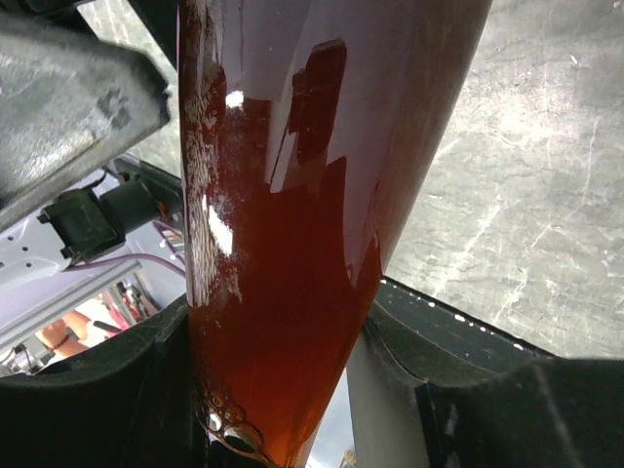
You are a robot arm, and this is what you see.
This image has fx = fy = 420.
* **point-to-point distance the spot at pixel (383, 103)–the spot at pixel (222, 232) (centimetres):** 4.0
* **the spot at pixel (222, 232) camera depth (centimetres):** 8.7
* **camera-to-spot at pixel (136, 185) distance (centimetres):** 55.6
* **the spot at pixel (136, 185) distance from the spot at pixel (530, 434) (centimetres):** 58.6
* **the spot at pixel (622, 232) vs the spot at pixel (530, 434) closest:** spot at pixel (530, 434)
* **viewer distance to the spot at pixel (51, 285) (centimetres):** 73.5
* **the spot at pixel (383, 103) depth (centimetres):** 7.7
